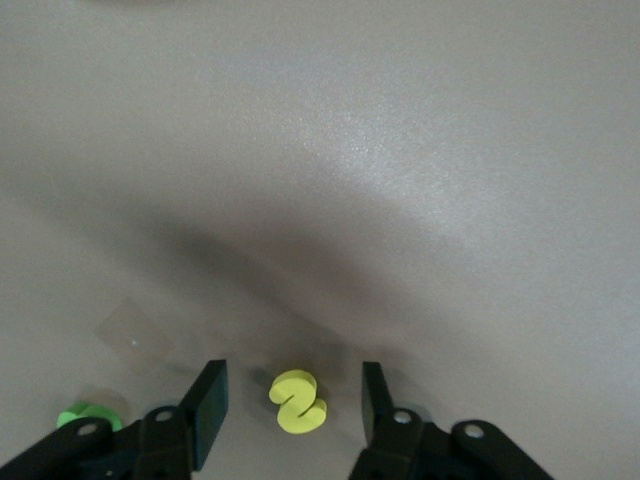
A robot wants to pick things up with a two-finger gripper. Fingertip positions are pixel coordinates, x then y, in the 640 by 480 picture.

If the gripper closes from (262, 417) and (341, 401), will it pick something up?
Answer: Yes

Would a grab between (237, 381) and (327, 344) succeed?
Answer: No

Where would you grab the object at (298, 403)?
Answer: [[253, 415], [343, 381]]

